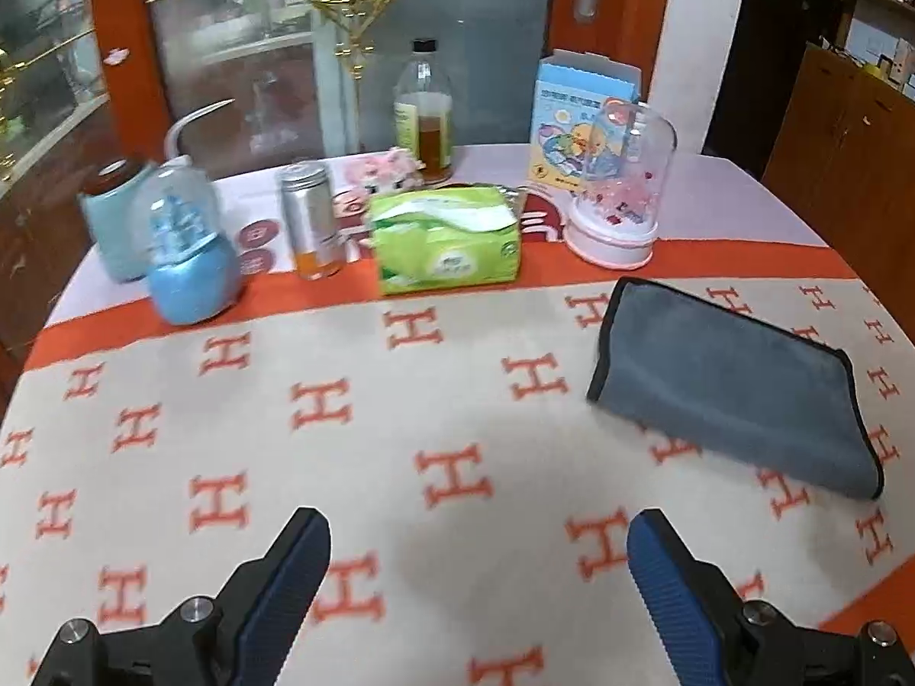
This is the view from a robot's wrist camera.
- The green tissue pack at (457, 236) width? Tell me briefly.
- 0.13 m
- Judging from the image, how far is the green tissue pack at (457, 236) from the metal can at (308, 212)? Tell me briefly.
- 0.14 m or so.
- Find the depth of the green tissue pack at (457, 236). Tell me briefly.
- 0.41 m from the camera.
